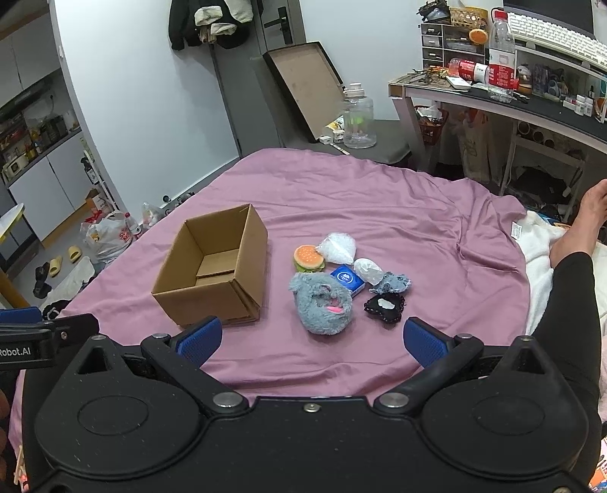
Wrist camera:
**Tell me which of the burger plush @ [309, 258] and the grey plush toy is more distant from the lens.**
burger plush

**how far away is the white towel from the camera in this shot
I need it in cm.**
43.6

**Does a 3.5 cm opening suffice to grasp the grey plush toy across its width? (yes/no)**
no

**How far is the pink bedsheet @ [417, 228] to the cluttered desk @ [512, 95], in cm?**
39.9

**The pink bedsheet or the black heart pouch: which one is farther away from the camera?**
pink bedsheet

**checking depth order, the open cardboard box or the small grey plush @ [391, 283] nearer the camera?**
small grey plush

